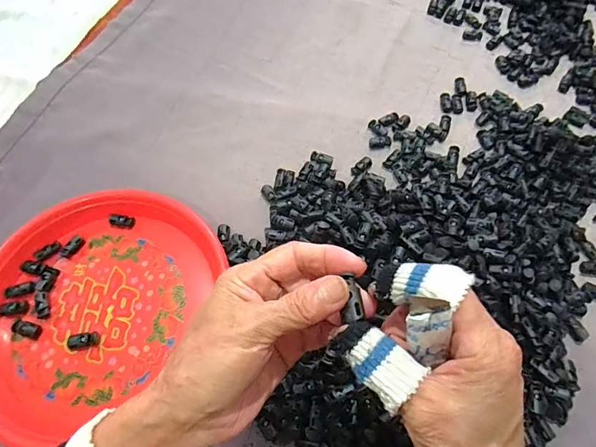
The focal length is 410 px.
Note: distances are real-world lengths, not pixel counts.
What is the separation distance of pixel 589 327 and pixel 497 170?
19.5cm

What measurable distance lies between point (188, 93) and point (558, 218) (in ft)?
1.600

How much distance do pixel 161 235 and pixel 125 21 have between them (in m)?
0.368

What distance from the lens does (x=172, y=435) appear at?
0.206 m

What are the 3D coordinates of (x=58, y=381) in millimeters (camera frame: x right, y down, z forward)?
(-232, 154, 403)

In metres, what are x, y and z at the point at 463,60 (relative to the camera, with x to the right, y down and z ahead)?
(0.238, -0.233, 0.578)

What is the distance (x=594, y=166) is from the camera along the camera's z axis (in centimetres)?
47.8

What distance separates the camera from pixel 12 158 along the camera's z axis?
1.724ft

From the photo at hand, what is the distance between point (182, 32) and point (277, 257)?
0.501m

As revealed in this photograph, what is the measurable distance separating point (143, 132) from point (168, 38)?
0.162 metres

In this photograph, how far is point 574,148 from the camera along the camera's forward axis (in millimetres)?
472

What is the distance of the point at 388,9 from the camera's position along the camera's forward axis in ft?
2.077

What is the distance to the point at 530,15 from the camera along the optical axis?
0.609 metres

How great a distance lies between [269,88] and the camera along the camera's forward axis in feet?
1.855

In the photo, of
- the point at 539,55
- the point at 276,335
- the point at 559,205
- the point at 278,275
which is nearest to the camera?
the point at 276,335

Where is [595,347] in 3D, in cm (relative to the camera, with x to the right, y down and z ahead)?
(29.8, 12.4, 40.1)

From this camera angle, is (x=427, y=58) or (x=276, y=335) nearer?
(x=276, y=335)

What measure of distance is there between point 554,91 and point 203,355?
1.922 feet

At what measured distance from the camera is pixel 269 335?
0.204 meters

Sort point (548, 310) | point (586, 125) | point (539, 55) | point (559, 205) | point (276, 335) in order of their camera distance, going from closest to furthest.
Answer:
point (276, 335)
point (548, 310)
point (559, 205)
point (586, 125)
point (539, 55)

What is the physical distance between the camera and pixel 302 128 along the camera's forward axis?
0.535 metres

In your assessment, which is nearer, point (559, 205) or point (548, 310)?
point (548, 310)

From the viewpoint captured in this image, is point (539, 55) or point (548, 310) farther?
point (539, 55)
